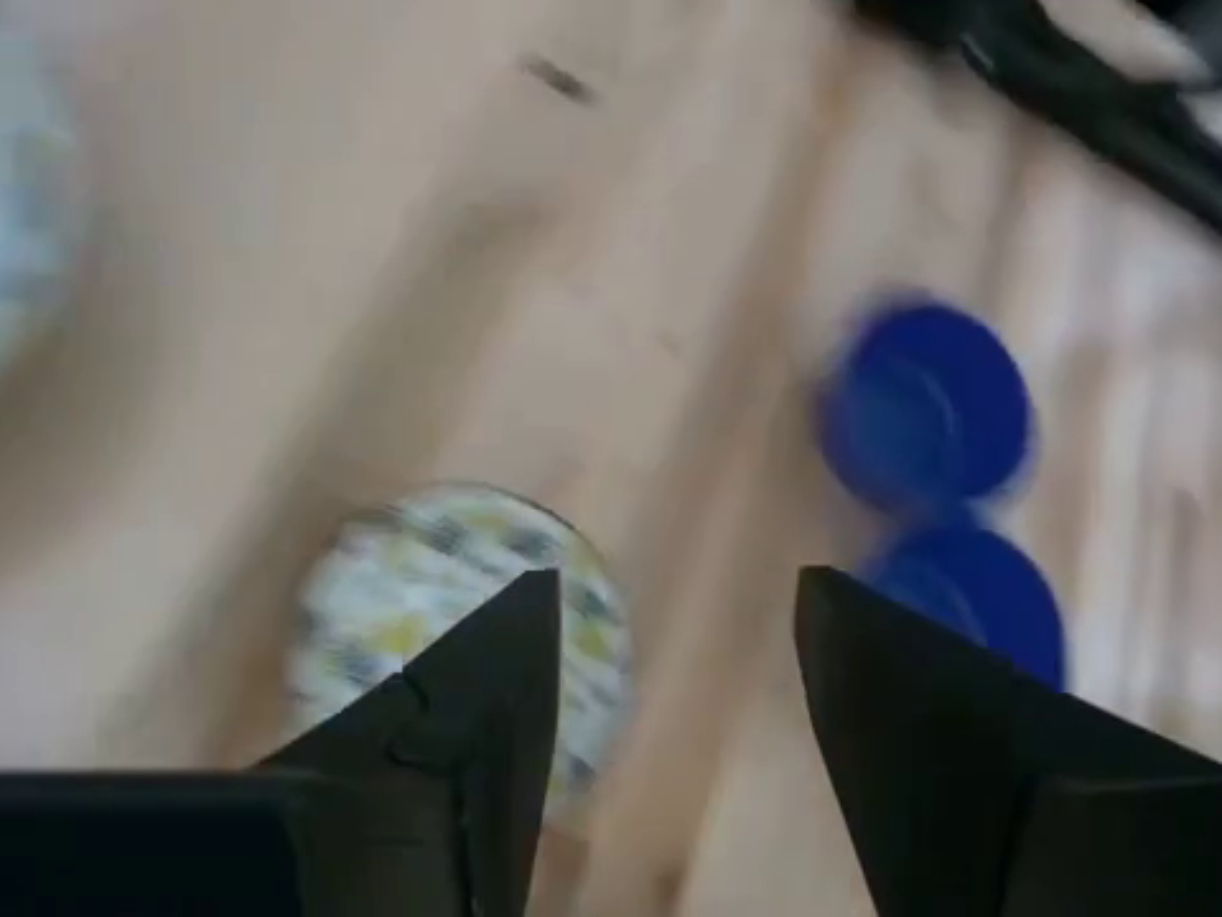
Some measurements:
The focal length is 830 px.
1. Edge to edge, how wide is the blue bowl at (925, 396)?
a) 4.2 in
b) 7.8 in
a)
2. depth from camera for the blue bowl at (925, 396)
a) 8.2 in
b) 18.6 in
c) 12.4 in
b)
